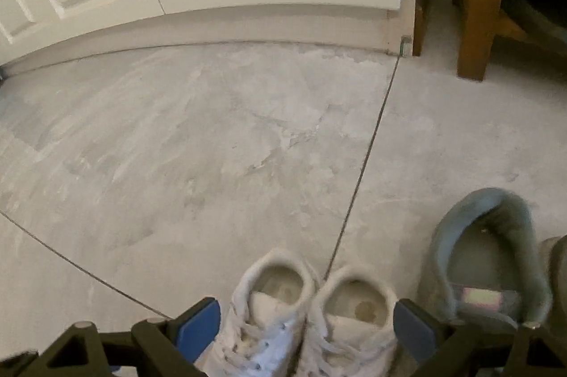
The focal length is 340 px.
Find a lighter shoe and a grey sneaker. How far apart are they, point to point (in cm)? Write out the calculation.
Lighter shoe: pixel (248, 358), depth ~ 21.4 cm
Grey sneaker: pixel (484, 274), depth ~ 23.3 cm
Offset in the image plane ~ 18.5 cm
Depth offset = 23.3 - 21.4 = 1.9 cm
Straight-line distance = sqrt(offset in the image plane**2 + depth offset**2) = sqrt(18.5**2 + 1.9**2) = 18.6 cm
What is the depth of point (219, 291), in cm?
28.4
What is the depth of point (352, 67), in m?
0.406
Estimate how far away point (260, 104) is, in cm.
39.3
